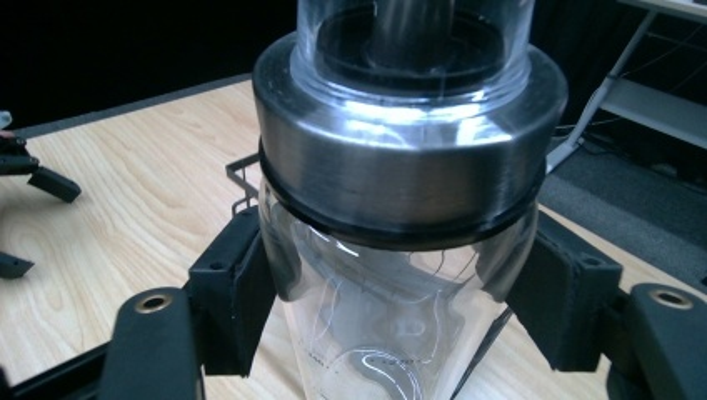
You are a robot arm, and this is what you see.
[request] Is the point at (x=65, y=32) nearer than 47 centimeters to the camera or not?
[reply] no
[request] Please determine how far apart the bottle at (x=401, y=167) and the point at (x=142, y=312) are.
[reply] It comes to 5.0 centimeters.
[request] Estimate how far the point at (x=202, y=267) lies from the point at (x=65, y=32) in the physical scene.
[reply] Around 142.7 centimeters, point to point.
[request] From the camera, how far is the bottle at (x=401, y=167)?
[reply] 5.1 centimeters.
